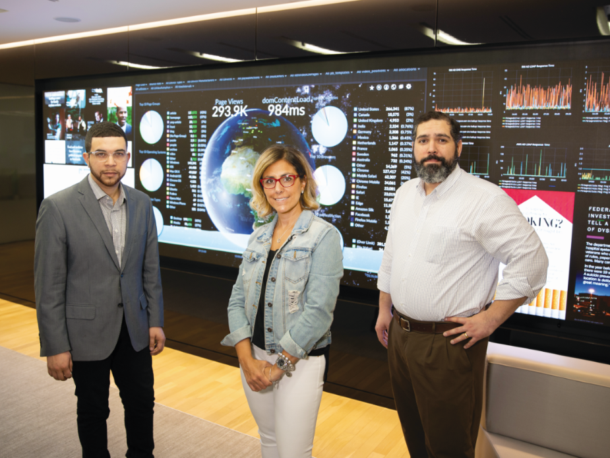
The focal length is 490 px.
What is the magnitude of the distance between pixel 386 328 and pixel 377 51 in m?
1.79

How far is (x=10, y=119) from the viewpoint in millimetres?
5220

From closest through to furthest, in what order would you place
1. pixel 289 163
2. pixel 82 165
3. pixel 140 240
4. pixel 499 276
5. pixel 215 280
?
1. pixel 289 163
2. pixel 140 240
3. pixel 499 276
4. pixel 215 280
5. pixel 82 165

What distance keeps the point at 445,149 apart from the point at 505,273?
0.56 meters

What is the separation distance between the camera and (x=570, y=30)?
8.72 ft

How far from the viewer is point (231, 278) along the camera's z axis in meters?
4.00

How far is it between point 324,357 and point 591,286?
173 cm

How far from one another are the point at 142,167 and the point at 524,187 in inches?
122

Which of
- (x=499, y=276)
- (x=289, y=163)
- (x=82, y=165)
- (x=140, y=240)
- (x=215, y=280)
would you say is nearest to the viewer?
(x=289, y=163)

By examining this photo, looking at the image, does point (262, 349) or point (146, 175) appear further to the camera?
point (146, 175)

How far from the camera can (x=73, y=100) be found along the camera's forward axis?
4.79 meters

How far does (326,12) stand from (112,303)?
2363 millimetres

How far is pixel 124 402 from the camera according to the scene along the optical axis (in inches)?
90.6

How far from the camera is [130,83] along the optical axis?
437 centimetres

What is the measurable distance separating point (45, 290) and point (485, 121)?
8.13 feet

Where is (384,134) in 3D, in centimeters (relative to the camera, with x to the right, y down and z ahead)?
(51, -61, 322)

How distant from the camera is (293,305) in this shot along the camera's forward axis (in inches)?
69.8

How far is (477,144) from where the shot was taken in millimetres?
2960

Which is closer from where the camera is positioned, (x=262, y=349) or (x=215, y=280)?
(x=262, y=349)

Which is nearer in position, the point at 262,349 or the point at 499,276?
the point at 262,349

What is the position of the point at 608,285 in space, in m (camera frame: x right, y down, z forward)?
(1.61, 0.30, 2.71)

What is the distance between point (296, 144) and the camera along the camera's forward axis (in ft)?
11.7

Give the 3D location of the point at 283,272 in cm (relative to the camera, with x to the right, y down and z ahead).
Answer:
(-8, 16, 179)
